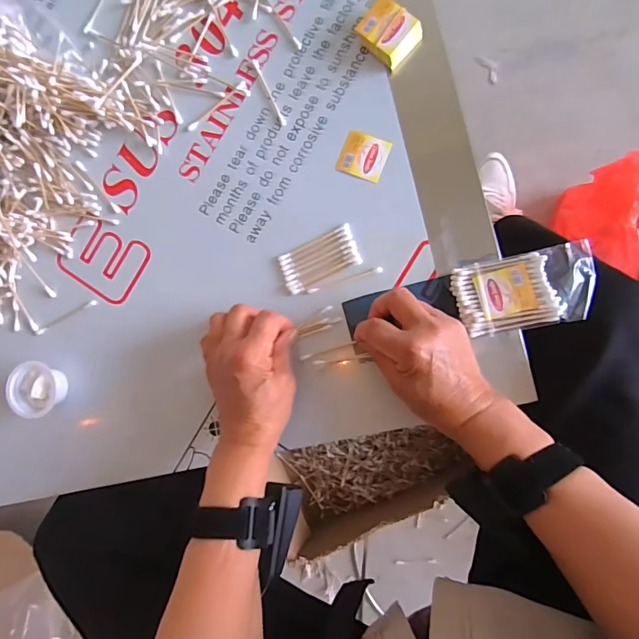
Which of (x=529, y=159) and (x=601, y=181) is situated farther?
(x=529, y=159)

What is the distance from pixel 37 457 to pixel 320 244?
0.357 m

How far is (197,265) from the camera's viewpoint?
0.438m

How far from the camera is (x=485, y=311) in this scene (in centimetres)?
38.1

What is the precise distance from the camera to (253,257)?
16.79 inches

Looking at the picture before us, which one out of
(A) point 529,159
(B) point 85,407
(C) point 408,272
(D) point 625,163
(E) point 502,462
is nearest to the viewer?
(E) point 502,462

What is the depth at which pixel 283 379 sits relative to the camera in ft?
1.214

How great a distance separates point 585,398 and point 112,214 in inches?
18.48

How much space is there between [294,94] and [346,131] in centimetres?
6.4

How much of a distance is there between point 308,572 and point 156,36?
88.1 centimetres

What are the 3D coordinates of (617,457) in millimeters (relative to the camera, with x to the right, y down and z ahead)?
(225, 104, 335)

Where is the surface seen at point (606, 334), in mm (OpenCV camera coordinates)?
(236, 13, 363)

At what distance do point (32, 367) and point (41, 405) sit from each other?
0.127 ft

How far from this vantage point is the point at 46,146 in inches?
17.83

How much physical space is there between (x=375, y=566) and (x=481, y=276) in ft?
2.227

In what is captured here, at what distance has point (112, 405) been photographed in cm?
44.7

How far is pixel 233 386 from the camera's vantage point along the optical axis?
1.167 ft

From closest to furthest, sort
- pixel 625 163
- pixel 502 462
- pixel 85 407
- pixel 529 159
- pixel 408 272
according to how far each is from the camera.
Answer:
pixel 502 462, pixel 408 272, pixel 85 407, pixel 625 163, pixel 529 159

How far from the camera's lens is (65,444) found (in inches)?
17.45

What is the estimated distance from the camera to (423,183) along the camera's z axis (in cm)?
40.6

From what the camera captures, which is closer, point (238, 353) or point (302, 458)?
point (238, 353)

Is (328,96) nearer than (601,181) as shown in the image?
Yes

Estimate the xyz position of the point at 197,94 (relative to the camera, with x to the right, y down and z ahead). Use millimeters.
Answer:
(-123, -228, 439)
